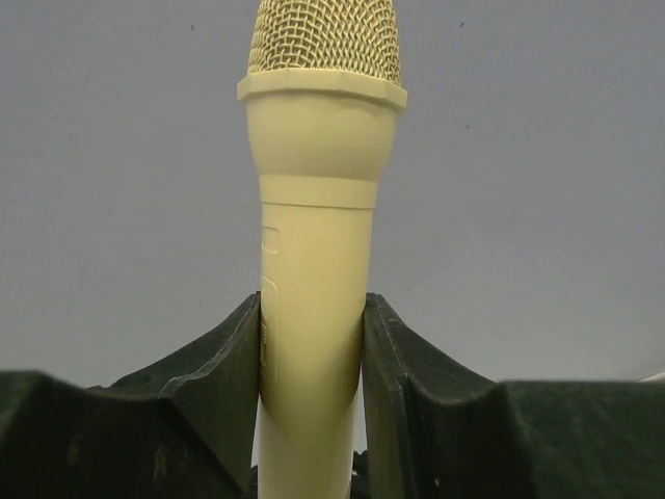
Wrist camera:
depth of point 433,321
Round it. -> 37 cm
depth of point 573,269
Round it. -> 39 cm
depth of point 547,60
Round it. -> 26 cm
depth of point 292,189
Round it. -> 11 cm
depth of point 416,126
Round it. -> 26 cm
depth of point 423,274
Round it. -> 33 cm
